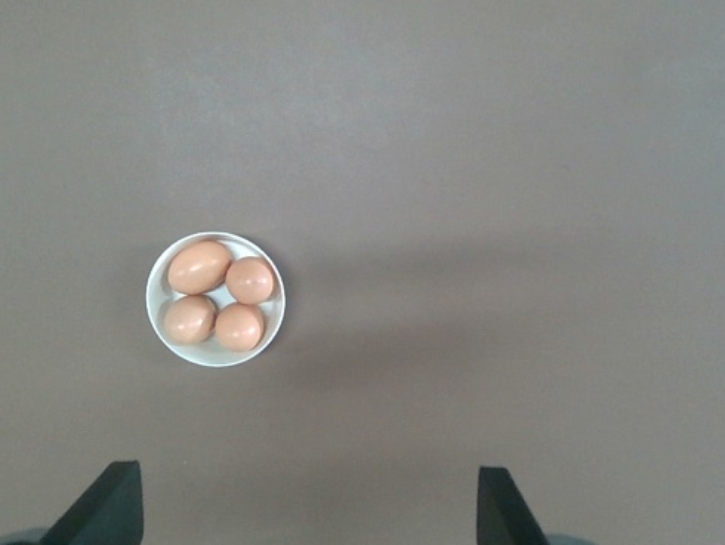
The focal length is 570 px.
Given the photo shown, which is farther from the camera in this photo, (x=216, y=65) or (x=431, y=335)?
(x=431, y=335)

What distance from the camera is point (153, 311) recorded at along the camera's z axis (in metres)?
0.497

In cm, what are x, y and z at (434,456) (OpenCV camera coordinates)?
(7.2, 18.5, 57.7)

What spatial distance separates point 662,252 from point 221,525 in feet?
1.684

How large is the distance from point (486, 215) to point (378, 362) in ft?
0.570

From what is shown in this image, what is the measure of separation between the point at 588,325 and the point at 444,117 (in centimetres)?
24.5

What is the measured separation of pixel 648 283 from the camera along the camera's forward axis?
561mm

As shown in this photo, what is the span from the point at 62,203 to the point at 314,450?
0.333m

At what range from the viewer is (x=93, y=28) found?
491mm

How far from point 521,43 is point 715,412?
41.8 centimetres

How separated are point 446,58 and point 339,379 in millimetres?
315

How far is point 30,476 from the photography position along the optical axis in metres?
0.555

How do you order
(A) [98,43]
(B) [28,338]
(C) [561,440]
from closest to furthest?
(A) [98,43] → (B) [28,338] → (C) [561,440]

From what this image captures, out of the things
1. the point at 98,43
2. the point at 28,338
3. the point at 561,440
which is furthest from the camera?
the point at 561,440

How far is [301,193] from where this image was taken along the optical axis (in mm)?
526

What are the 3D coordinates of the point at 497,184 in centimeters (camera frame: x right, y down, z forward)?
(12.6, -8.2, 53.6)

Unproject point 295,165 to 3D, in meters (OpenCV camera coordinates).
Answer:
(-0.062, -0.098, 0.521)

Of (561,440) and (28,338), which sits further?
(561,440)

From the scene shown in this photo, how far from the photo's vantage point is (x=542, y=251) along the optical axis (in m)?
0.549

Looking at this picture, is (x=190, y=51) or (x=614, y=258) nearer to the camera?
(x=190, y=51)

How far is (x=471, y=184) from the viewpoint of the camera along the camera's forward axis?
0.535 metres

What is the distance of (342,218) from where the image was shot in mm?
532

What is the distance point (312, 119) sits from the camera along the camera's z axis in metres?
0.516
